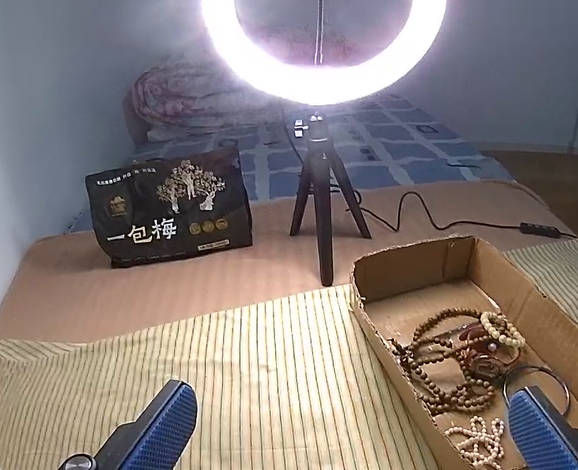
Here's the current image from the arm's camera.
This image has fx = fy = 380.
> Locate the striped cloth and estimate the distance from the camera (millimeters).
(287,414), 307 mm
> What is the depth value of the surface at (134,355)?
~386 mm
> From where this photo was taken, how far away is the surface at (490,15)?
~1389 mm
